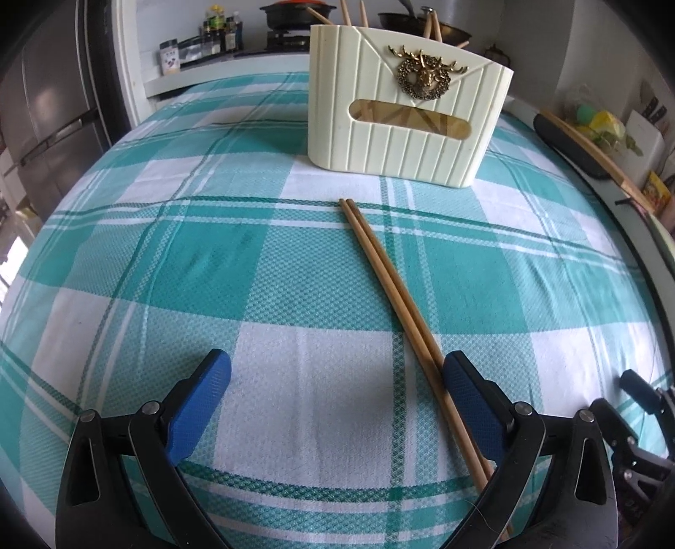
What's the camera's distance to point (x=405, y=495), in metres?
0.080 m
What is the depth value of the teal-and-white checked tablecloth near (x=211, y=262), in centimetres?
14.7 cm
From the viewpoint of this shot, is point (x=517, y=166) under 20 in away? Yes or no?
yes
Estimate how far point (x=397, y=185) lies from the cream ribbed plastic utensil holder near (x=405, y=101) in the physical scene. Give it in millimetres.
72 mm
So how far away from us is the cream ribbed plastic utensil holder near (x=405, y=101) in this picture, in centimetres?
15.2 cm
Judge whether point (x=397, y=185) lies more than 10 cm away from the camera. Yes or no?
yes
